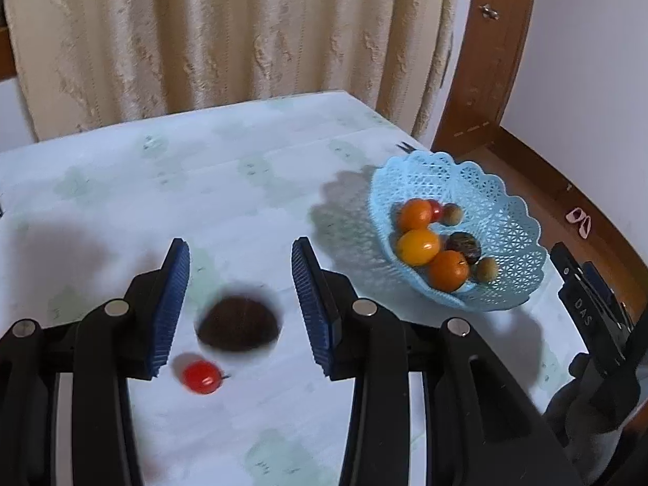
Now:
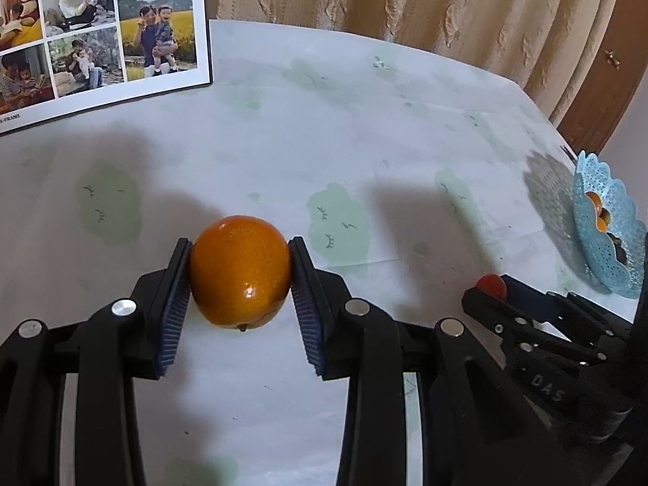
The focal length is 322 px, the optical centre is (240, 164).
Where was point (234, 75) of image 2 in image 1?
[18, 201]
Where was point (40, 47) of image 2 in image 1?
out of view
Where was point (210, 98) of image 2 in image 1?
[0, 228]
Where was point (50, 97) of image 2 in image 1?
out of view
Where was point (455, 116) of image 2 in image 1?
[223, 173]
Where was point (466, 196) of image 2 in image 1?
[203, 266]
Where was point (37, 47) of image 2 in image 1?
out of view
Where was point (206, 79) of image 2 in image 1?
out of view
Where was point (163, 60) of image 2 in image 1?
out of view
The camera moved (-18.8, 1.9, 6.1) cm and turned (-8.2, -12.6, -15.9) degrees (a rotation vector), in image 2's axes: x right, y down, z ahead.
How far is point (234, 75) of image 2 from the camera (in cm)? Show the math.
In image 1: (18, 201)
Lens distortion: too large to triangulate
Estimated depth ≈ 32.2 cm
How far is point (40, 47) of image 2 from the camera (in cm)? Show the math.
In image 1: out of view, so can't triangulate
Estimated depth ≈ 22.1 cm
